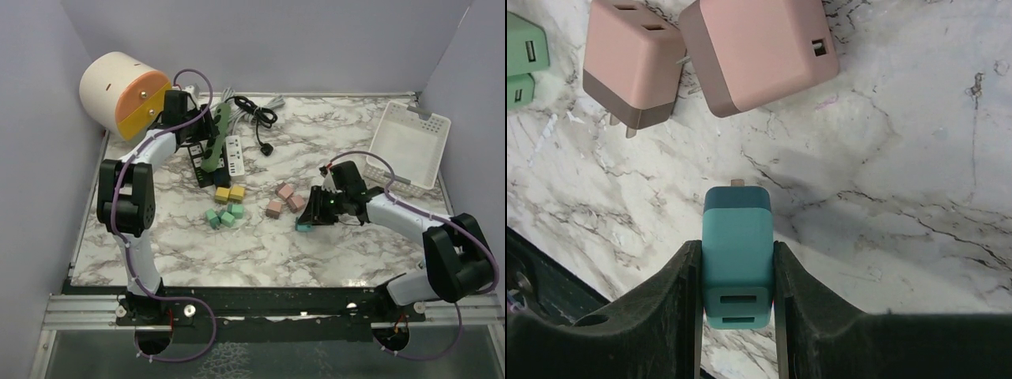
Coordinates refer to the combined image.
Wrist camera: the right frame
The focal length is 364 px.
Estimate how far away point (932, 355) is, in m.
0.032
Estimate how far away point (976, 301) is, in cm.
14.0
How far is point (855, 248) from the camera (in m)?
0.161
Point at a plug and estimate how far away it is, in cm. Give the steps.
Position in the image: (737, 230)
Edges: (737, 185), (737, 329)
Apparent size = 329 - 185 = 144 px
Actual size ≈ 5.7 cm
Depth = focal length · actual size / apparent size = 364 · 5.7 / 144 = 14.4 cm
